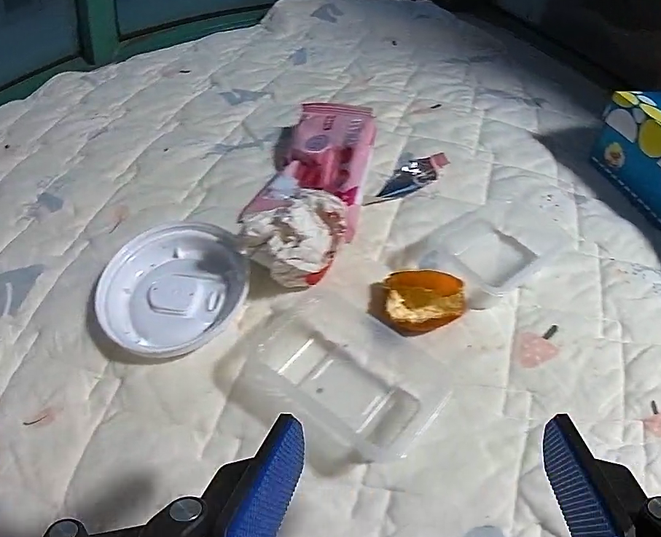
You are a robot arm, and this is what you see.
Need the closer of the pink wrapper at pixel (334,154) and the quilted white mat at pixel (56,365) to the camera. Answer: It looks like the quilted white mat is nearer.
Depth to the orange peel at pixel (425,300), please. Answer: Close to 245 millimeters.
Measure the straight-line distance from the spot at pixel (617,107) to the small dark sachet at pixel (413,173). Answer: Around 197 millimeters, point to point.
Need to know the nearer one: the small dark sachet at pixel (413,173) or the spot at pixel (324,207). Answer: The spot at pixel (324,207) is the nearer one.
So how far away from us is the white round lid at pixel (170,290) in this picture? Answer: Depth: 264 millimeters.
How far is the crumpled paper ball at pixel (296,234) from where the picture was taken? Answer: The camera is 233 millimeters from the crumpled paper ball at pixel (296,234).
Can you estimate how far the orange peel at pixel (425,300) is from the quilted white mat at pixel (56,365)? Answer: They're about 223 millimeters apart.
